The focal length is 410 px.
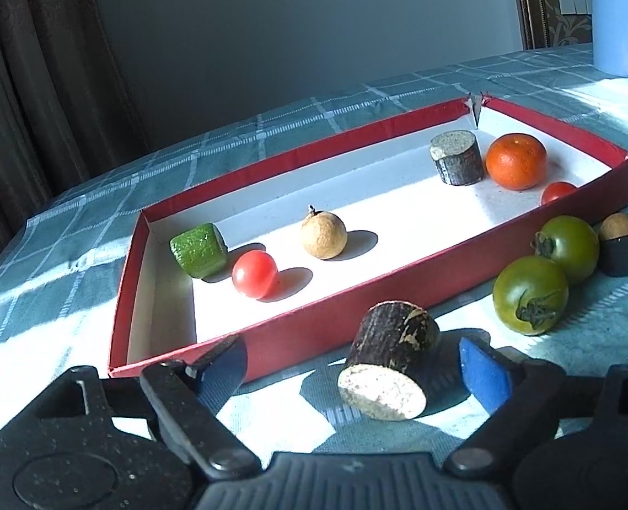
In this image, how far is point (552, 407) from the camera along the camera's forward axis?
0.236 ft

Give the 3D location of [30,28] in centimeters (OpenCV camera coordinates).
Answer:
(-73.5, -55.2, 73.0)

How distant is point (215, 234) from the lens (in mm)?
260

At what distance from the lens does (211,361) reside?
0.119 meters

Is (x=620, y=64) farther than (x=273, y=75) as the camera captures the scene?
No

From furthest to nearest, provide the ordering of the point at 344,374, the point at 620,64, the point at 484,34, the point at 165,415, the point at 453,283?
the point at 484,34 > the point at 620,64 > the point at 453,283 > the point at 344,374 > the point at 165,415

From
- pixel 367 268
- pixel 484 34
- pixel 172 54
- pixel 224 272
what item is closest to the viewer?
pixel 367 268

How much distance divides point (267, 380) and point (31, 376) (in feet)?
0.595

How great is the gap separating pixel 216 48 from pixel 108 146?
442mm

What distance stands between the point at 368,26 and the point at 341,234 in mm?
1029

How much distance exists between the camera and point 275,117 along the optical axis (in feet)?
1.958

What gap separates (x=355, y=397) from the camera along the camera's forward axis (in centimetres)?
14.2

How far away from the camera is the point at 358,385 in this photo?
0.452 feet

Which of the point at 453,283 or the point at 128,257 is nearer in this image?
the point at 453,283

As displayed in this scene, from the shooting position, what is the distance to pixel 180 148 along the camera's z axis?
0.606 meters

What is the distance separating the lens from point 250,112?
1.226 meters

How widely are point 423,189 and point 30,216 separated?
33.56 inches

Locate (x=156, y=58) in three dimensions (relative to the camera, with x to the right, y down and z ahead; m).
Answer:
(-0.514, -0.614, 1.136)

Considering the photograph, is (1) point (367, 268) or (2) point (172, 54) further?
(2) point (172, 54)

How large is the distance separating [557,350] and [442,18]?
113.2 cm

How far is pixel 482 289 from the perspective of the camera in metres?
0.193

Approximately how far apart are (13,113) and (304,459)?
41.03 inches

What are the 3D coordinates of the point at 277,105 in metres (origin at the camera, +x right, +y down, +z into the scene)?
(-0.118, -0.459, 1.205)
